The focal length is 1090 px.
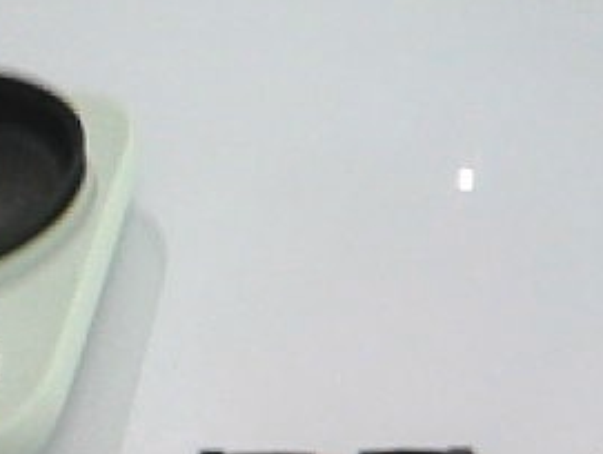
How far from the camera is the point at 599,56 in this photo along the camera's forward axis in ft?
2.432

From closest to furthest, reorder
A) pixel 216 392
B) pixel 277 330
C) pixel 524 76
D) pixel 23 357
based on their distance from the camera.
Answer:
pixel 23 357
pixel 216 392
pixel 277 330
pixel 524 76

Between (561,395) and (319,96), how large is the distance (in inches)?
11.13

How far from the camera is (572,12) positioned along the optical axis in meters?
0.793

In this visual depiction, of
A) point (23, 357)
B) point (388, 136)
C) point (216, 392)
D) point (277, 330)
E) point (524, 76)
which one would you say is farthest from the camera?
point (524, 76)

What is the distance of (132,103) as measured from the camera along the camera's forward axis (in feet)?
2.312

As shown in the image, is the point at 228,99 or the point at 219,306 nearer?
the point at 219,306

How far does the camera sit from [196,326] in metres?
0.544

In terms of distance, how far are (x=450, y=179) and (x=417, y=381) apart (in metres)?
0.163

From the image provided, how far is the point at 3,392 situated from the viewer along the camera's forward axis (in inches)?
16.92

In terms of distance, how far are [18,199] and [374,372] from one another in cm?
19.3

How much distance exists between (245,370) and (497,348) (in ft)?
0.401

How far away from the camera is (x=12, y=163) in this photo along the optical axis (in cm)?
56.1

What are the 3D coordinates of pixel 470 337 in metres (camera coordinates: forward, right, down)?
(0.536, 0.083, 0.054)

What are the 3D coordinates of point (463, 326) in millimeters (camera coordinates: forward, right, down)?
(542, 81, 49)

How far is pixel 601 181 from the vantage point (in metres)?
0.632

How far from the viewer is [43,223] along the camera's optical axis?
0.501 metres

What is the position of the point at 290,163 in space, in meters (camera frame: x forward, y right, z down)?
(0.651, -0.007, -0.038)

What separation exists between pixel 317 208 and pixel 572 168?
6.07 inches

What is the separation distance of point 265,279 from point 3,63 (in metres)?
0.286

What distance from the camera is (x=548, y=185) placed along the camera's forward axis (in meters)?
0.629

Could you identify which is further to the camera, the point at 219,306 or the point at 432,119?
the point at 432,119

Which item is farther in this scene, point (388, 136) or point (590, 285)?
point (388, 136)
